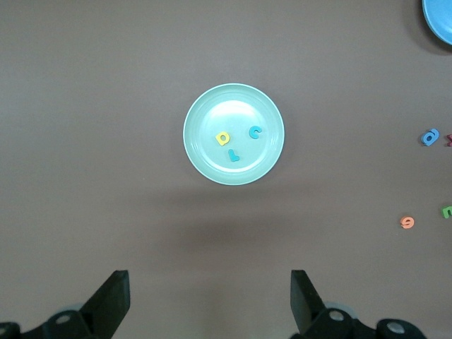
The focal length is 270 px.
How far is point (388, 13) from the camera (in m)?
0.521
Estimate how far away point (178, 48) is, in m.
0.533
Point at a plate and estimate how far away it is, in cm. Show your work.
Position in the image: (233, 126)
Edges: (183, 134), (284, 134)
Size in pixels = 284 − 183 = 101 px
Real size ≈ 19.7 cm
Depth = focal length × real size / size in pixels = 270 × 19.7 / 101 = 52.7 cm
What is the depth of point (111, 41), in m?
0.531
